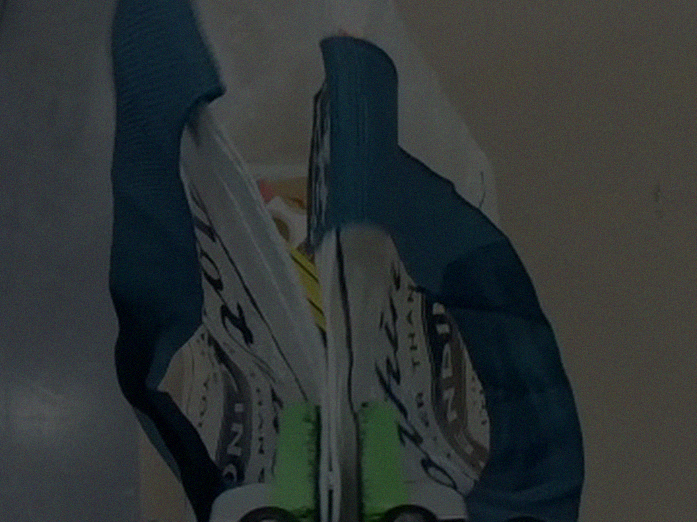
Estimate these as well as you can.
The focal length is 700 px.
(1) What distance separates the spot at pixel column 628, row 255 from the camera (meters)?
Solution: 0.418 m
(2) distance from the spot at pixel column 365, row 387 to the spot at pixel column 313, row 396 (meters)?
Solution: 0.010 m
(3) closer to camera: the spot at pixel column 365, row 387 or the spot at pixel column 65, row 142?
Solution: the spot at pixel column 365, row 387
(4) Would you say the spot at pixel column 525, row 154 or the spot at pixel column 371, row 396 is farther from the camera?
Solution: the spot at pixel column 525, row 154
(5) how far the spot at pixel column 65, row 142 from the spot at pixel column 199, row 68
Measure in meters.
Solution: 1.443 m
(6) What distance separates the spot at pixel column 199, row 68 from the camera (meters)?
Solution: 0.121 m
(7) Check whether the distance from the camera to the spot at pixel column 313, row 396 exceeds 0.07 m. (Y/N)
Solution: Y
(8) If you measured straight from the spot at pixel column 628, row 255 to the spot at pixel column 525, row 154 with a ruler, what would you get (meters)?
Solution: 0.091 m
